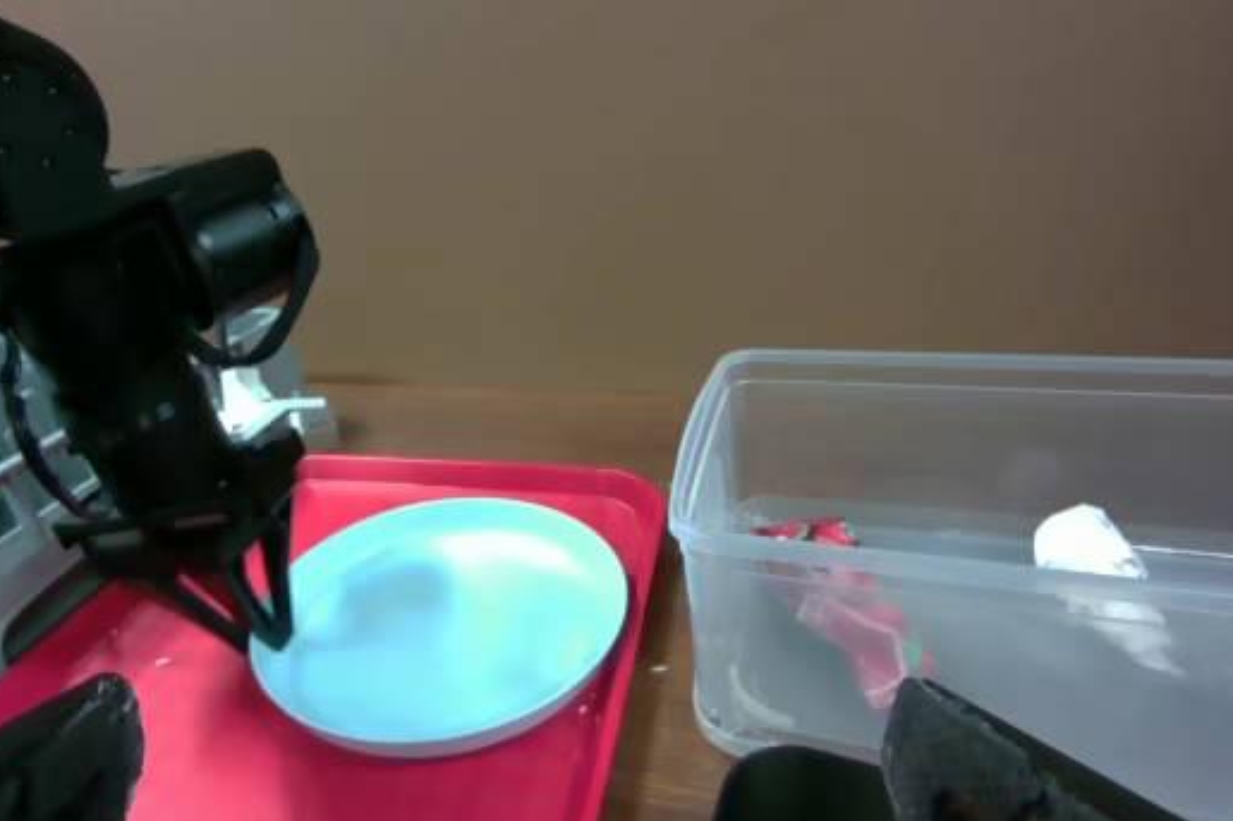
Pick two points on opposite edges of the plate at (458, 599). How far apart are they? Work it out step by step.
Physical size ~ 18.1 cm
Edges: (257, 674), (626, 581)
Size in the image = sqrt((626 - 257)**2 + (674 - 581)**2) = 381 px
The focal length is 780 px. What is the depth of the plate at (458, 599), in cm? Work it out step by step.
Depth = focal length * physical size / size in the image = 780 * 18.1 / 381 = 37.1 cm
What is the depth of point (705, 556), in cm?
27.3
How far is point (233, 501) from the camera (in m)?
0.310
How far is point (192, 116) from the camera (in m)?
0.664
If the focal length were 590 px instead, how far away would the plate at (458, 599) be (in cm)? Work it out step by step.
Depth = focal length * physical size / size in the image = 590 * 18.1 / 381 = 28.0 cm
